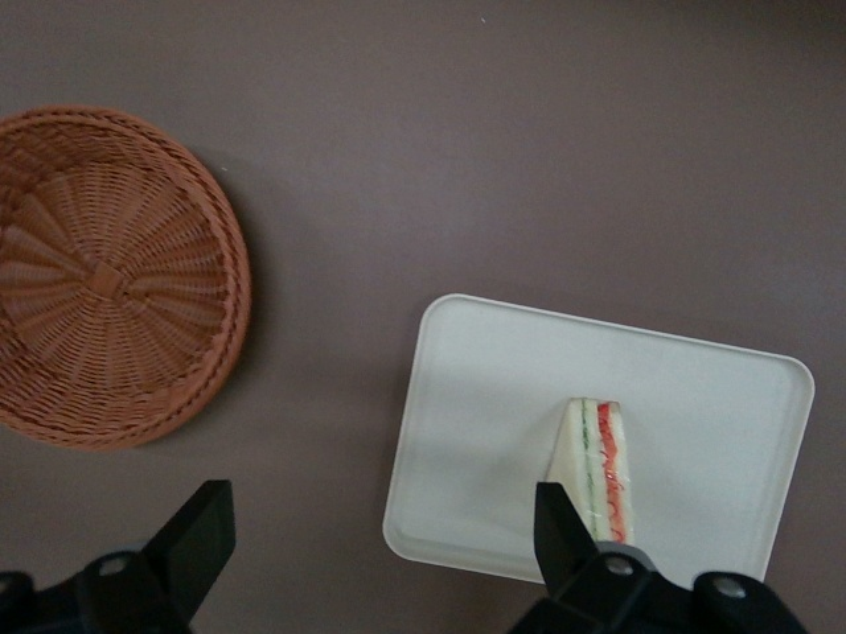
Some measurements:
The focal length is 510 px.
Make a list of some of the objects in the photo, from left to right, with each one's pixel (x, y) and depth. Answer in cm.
1. brown wicker basket: [124, 278], 47.0 cm
2. white rectangular tray: [714, 431], 49.0 cm

